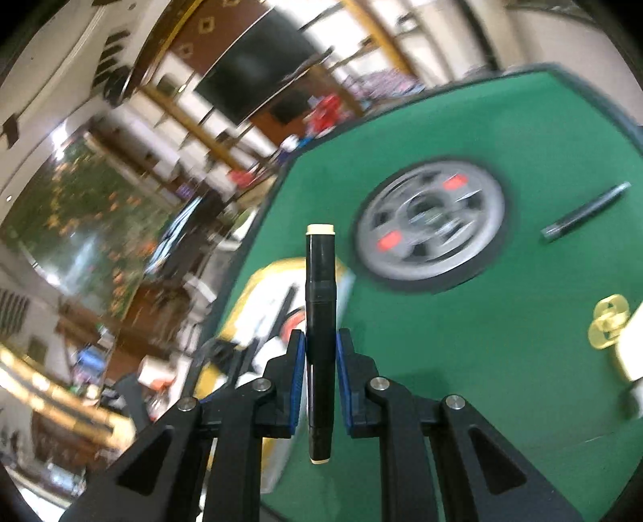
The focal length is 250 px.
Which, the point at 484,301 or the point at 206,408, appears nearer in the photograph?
the point at 206,408

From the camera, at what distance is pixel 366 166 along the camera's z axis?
44.6cm

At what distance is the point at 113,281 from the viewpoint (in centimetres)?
215.8

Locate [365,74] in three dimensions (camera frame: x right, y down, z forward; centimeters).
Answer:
(35.9, -156.2, 149.2)

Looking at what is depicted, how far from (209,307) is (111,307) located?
1.296 meters

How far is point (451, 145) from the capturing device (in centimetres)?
32.4

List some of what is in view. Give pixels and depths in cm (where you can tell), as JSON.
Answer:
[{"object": "round grey dial", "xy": [430, 229], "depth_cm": 27.4}, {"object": "yellow keyring", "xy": [606, 325]}, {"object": "tray", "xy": [249, 289], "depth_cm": 40.4}]

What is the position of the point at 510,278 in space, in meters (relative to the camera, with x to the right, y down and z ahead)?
(0.179, 0.007, 0.182)

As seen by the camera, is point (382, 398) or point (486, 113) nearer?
point (382, 398)

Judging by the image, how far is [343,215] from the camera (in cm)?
40.2

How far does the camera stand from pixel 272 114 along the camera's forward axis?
2129mm

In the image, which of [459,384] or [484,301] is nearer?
[459,384]

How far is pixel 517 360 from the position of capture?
0.145 metres

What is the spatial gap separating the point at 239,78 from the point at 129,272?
97.86 inches

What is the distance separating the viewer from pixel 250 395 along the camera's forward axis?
0.069m

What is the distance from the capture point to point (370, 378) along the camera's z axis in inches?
3.13

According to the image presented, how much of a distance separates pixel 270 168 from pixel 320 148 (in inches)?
35.54

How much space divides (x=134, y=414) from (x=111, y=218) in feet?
10.726
